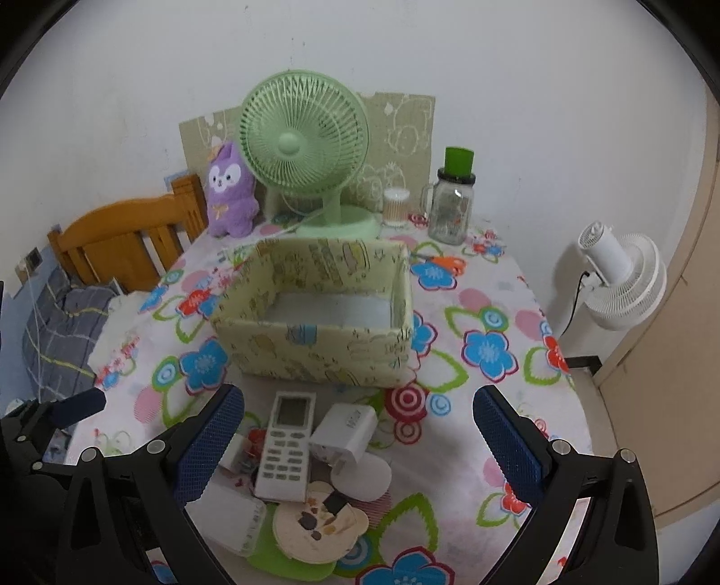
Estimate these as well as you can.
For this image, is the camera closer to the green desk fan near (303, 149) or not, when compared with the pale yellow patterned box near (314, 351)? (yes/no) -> no
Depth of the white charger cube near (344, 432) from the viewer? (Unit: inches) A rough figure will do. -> approximately 9 in
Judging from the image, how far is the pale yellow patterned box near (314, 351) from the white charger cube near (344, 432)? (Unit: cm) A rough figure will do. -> approximately 8 cm
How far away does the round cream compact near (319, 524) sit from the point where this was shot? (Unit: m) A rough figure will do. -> approximately 0.18 m
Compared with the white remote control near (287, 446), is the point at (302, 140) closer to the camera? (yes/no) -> no
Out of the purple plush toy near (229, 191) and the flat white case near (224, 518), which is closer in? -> the flat white case
